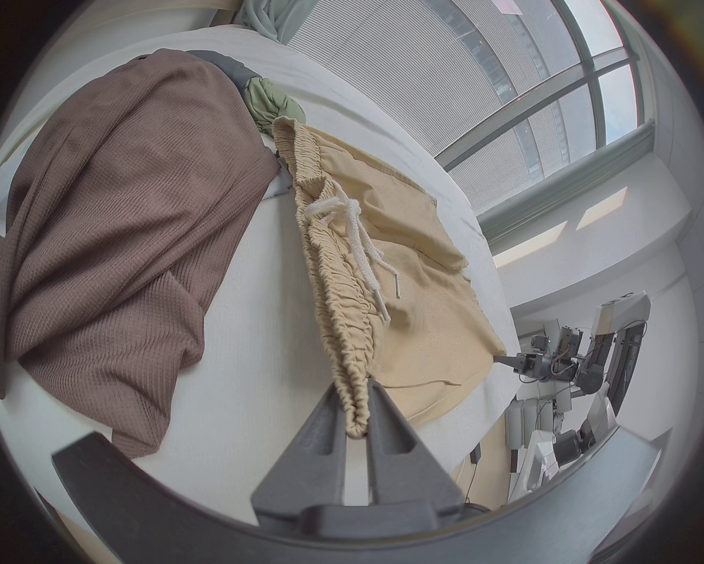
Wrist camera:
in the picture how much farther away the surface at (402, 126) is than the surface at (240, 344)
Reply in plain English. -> I'd say 90.6 cm.
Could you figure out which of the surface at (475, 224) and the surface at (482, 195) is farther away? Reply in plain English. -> The surface at (482, 195) is the farther one.
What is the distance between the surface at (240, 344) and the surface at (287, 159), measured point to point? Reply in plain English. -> Just about 18.4 cm.
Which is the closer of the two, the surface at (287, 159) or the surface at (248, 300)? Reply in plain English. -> Closer: the surface at (248, 300)
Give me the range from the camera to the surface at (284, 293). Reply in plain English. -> 16.0 cm or so.
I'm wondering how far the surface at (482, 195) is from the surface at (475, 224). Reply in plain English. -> That's roughly 71.1 cm.
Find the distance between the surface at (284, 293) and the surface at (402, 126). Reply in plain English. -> ~141.7 cm
